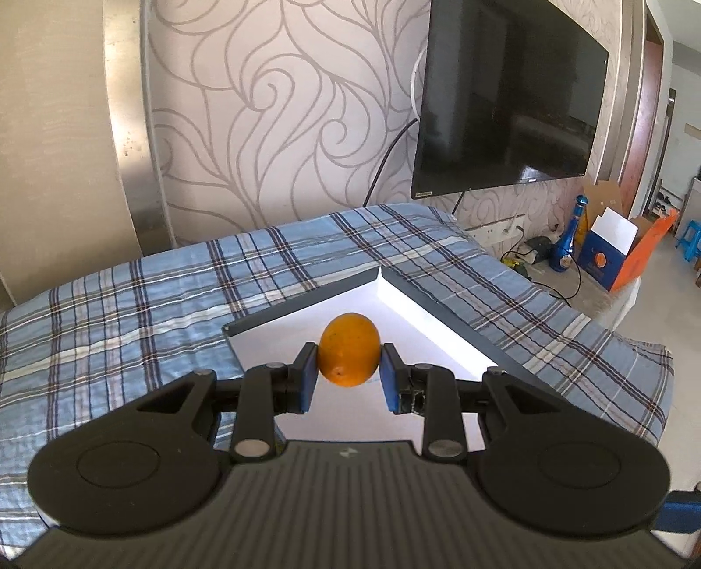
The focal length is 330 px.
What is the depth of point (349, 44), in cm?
47.1
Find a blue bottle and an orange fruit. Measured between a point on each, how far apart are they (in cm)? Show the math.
Blue bottle: at (561, 258), depth ≈ 106.2 cm
Orange fruit: at (349, 344), depth ≈ 13.6 cm
Difference in the image plane ≈ 81.3 cm
Depth difference = 106.2 − 13.6 = 92.6 cm
Straight-line distance = √(difference in the image plane² + depth difference²) = √(81.3² + 92.6²) = 123.2 cm
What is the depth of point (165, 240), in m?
0.45
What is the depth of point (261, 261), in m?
0.40
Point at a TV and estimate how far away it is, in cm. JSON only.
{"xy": [515, 78], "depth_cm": 57.5}
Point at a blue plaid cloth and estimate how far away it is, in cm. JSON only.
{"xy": [100, 340], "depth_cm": 27.5}
